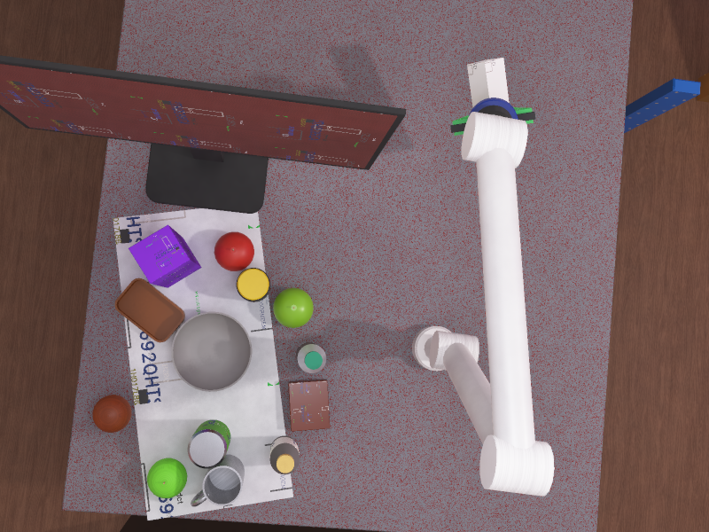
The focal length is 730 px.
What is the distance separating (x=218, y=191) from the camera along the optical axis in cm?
137.9

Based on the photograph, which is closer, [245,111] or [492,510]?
[245,111]

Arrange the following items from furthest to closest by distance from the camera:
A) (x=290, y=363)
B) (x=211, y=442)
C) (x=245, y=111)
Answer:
(x=290, y=363)
(x=211, y=442)
(x=245, y=111)

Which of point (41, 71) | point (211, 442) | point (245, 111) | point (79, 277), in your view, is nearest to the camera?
point (41, 71)

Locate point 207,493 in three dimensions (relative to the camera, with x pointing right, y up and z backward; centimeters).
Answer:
(-25.3, -39.3, -126.5)

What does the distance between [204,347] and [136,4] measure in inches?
26.14

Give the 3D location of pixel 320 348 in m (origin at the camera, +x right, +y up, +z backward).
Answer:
(-0.059, -0.144, -1.275)

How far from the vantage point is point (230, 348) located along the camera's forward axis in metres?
1.368

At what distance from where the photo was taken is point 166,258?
1.172 m

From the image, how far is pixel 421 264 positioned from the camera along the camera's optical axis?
4.677ft

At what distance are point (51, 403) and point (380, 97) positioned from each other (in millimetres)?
1412

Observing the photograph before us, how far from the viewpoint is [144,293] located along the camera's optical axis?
4.456 ft

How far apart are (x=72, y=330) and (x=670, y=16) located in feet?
7.206

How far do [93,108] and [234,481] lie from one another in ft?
2.329

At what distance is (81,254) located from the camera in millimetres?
2212

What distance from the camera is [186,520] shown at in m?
2.152

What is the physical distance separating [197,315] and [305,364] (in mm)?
231

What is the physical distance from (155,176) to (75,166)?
0.992 metres

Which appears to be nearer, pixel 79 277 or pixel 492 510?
pixel 492 510

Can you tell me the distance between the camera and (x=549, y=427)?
1433mm

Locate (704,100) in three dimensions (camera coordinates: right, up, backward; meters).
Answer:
(1.173, 0.555, -2.456)

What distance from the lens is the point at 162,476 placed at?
1282mm

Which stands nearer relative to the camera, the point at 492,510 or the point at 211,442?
the point at 211,442
